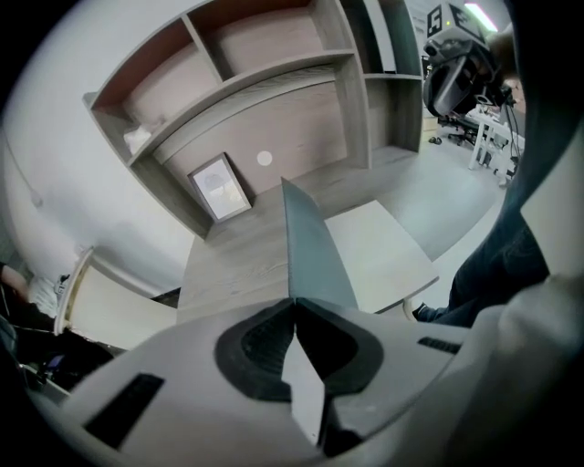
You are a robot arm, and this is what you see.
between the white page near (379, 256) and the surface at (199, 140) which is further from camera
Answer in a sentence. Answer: Of the two, the white page near (379, 256) and the surface at (199, 140), the farther is the surface at (199, 140).
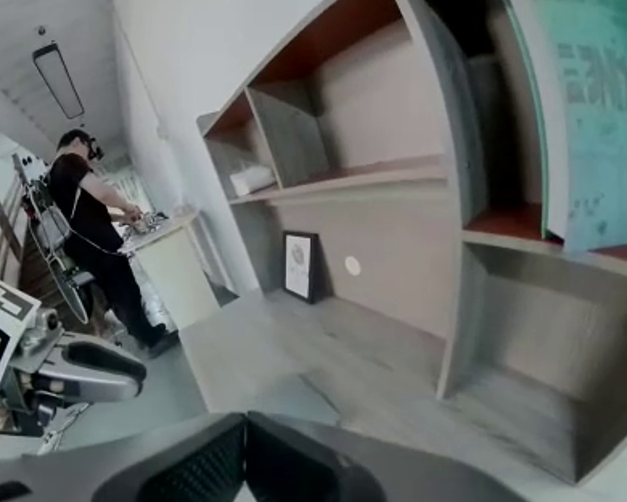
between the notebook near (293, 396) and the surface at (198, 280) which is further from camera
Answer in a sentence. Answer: Of the two, the notebook near (293, 396) and the surface at (198, 280), the farther is the surface at (198, 280).
